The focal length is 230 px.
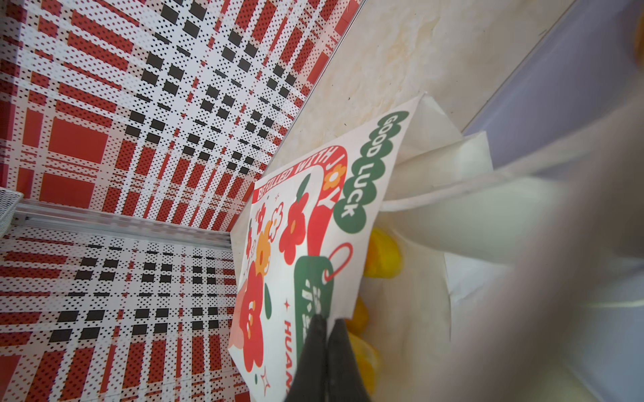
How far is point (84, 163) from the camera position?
1.484ft

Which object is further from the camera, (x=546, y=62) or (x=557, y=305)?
(x=546, y=62)

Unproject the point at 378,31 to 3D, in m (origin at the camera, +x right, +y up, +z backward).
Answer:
(0.089, 0.273, -0.392)

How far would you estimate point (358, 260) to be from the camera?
0.294ft

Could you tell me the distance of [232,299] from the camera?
0.59 metres

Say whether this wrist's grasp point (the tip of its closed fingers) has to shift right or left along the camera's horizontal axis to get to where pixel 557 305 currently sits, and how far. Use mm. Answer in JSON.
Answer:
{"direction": "right", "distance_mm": 167}

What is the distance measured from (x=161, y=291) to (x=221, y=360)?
0.19 meters

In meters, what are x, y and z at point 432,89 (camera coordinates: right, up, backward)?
(0.134, 0.129, -0.285)

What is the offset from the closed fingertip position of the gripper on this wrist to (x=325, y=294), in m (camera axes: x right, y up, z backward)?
(0.000, 0.013, 0.000)

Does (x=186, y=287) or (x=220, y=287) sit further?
(x=220, y=287)

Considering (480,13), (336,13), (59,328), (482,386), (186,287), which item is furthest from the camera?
(186,287)

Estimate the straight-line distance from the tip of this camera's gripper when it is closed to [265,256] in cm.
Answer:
8.1

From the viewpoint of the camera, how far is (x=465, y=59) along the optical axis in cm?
26.3

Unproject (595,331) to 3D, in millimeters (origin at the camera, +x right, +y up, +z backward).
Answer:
(176, -82, -148)

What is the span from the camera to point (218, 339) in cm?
50.5

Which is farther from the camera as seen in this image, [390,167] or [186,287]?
[186,287]

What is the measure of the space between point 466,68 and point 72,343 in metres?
0.69

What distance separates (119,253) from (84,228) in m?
0.08

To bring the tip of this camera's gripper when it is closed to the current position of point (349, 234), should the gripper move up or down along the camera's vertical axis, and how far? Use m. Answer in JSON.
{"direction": "up", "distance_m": 0.036}

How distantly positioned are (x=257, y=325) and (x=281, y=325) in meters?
0.04

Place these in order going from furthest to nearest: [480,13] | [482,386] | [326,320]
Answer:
[480,13] > [482,386] > [326,320]

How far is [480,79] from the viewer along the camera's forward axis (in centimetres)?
24.5

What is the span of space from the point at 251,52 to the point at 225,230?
1.543ft

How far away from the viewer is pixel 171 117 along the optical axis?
0.47 metres

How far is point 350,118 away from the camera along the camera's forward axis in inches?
15.32

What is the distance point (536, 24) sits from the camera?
0.22 metres

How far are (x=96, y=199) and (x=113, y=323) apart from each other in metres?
0.26
